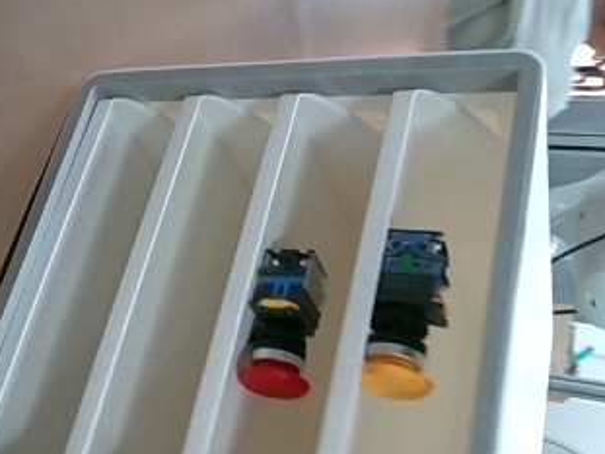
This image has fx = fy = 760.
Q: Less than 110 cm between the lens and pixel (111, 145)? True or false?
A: true
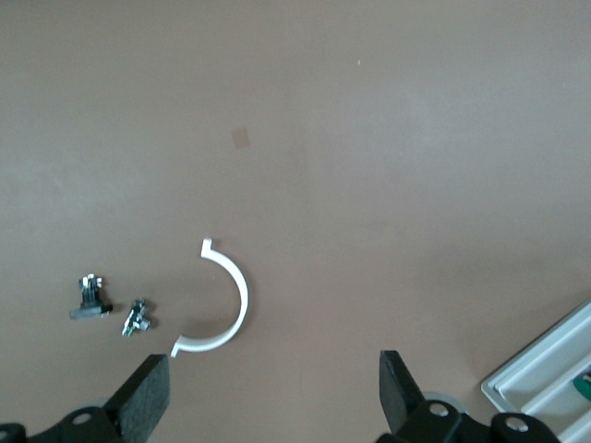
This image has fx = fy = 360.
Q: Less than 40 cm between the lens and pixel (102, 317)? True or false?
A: false
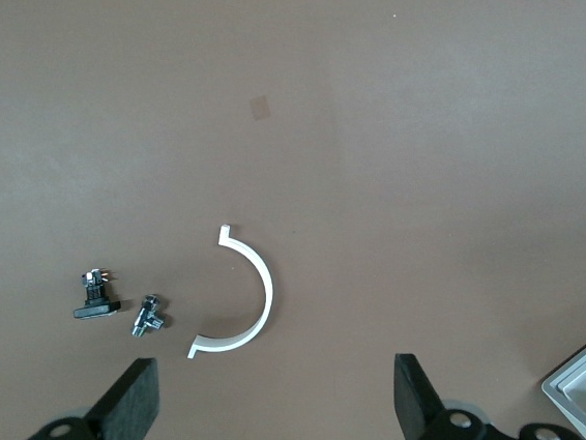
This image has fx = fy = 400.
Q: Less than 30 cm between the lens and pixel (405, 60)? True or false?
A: false
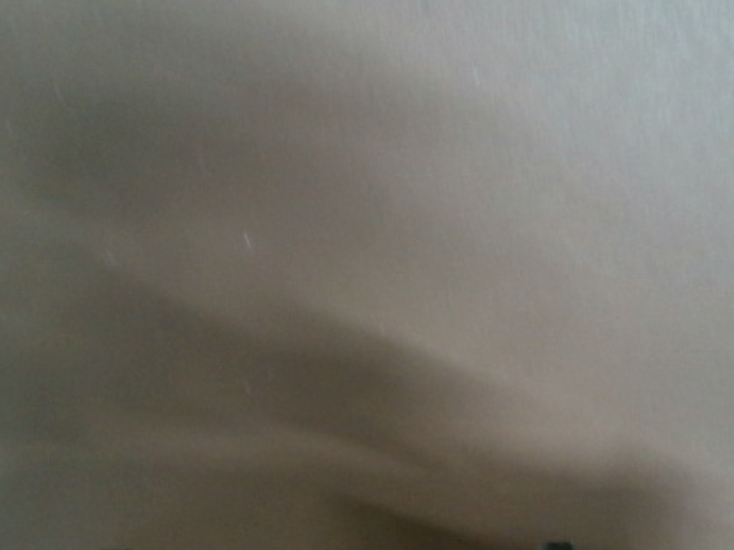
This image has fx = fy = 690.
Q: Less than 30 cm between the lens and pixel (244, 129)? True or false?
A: true
